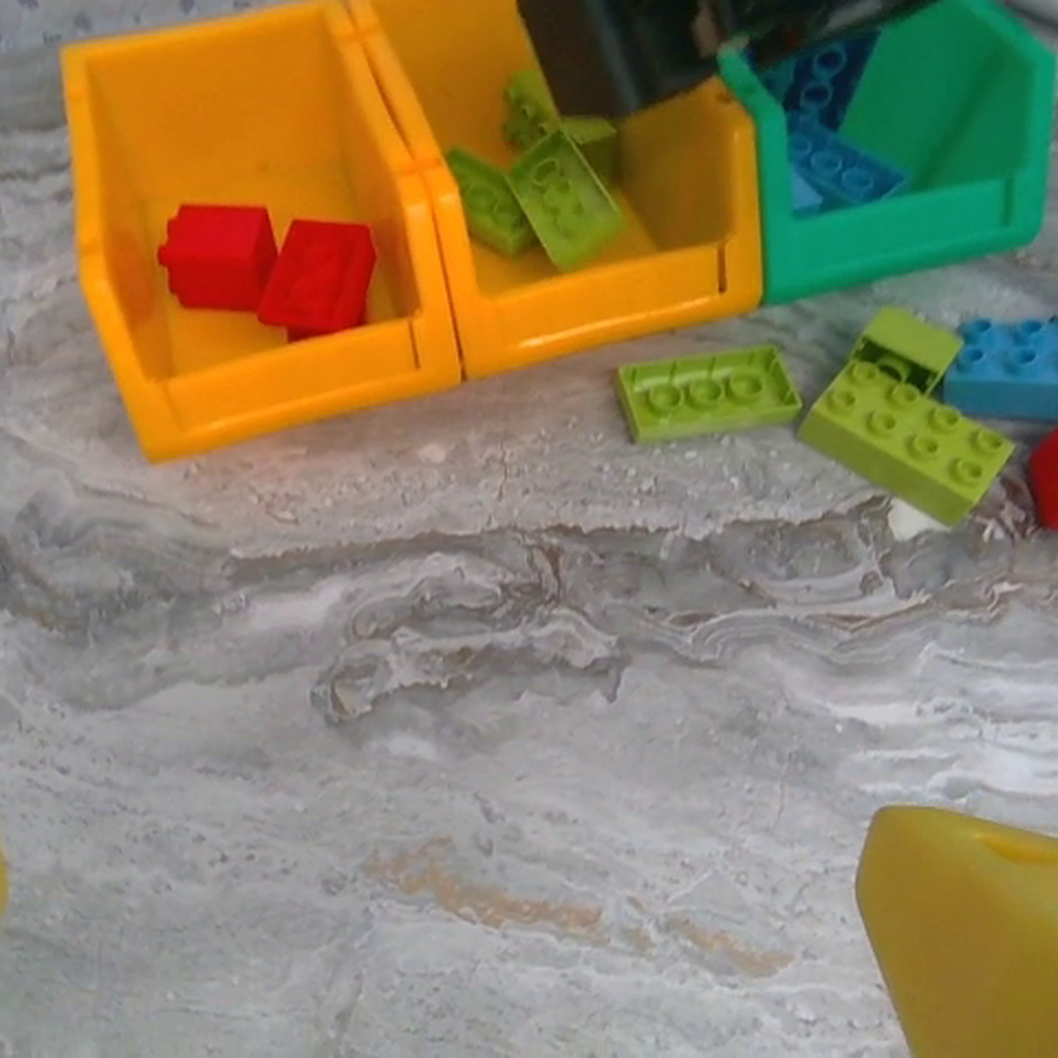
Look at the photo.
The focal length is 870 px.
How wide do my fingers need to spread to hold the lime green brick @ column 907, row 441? 3.7 centimetres
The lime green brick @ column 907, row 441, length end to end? 6.4 centimetres
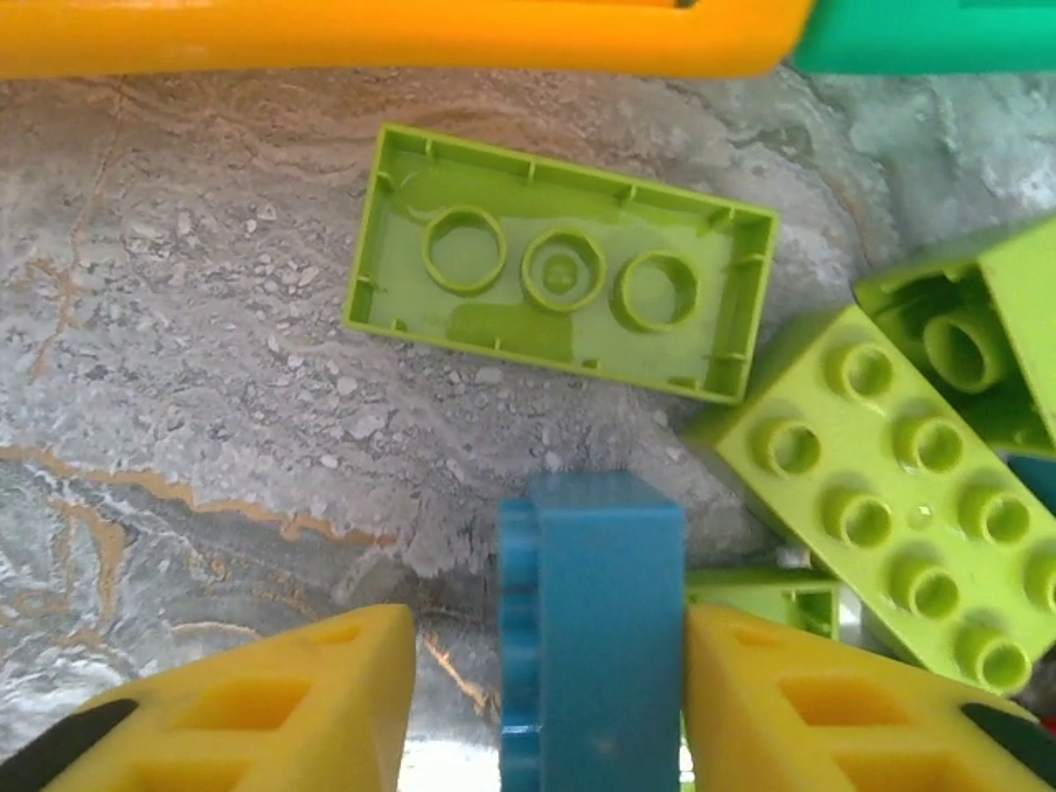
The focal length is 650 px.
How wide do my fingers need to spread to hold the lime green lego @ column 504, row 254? 3.2 centimetres
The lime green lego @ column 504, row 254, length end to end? 6.3 centimetres
